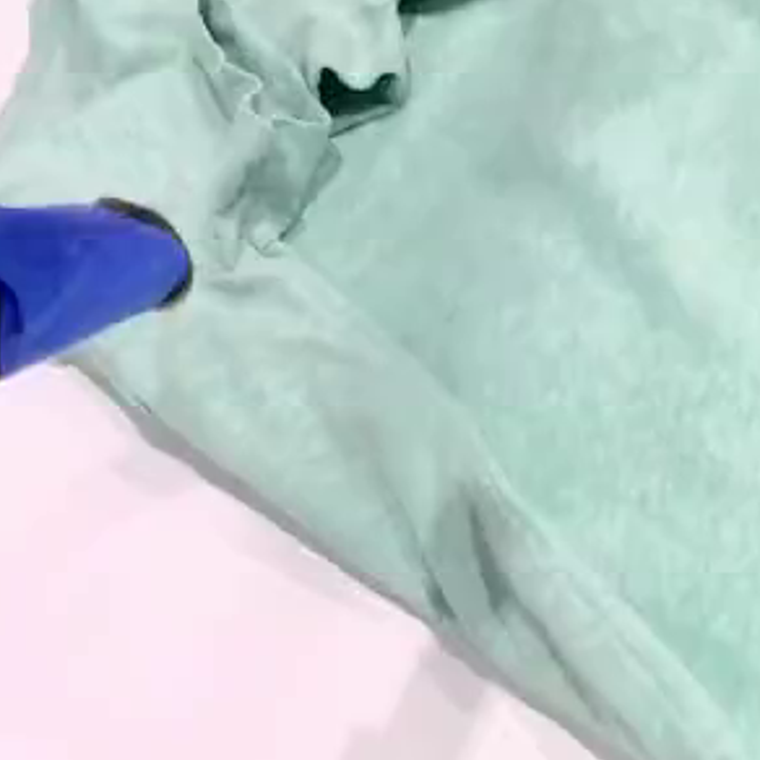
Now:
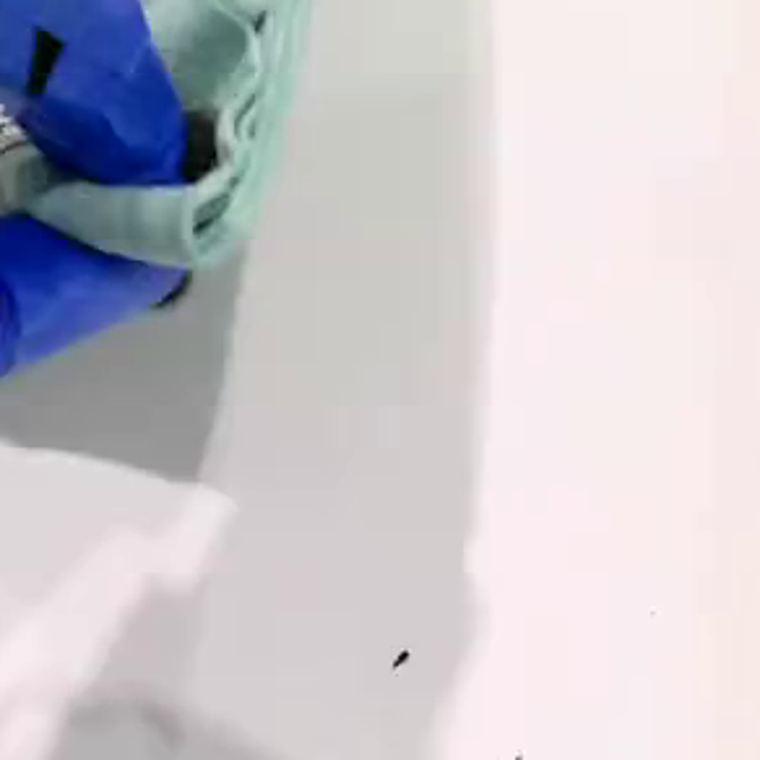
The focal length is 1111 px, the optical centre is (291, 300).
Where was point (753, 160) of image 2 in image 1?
out of view
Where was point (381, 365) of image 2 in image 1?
out of view
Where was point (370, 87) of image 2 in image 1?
out of view
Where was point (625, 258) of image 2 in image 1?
out of view
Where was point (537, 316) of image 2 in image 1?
out of view
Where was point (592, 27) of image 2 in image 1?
out of view
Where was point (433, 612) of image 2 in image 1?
out of view
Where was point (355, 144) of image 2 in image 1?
out of view
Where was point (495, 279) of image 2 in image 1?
out of view
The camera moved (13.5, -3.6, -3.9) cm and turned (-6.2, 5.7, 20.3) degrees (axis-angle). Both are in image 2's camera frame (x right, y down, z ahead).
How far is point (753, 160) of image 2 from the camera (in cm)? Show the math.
Same point in image 1: out of view, so can't triangulate
Depth ≈ 13.1 cm
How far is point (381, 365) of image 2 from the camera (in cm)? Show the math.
Same point in image 1: out of view, so can't triangulate
Depth ≈ 15.5 cm
